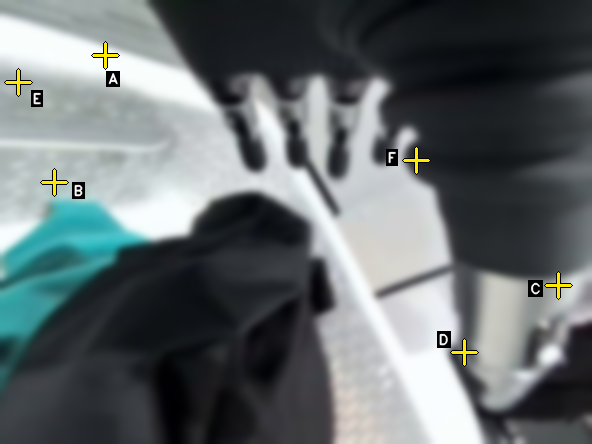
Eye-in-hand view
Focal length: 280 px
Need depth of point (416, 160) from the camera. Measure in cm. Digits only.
6.5
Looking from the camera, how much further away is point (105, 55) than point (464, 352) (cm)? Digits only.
5.7
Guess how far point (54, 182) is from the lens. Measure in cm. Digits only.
19.7
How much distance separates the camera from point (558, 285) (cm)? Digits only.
7.0
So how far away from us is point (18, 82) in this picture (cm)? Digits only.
14.6
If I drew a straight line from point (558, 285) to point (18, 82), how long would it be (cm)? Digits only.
24.7
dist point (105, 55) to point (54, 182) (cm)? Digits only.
9.7
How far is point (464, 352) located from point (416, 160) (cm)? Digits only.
8.3
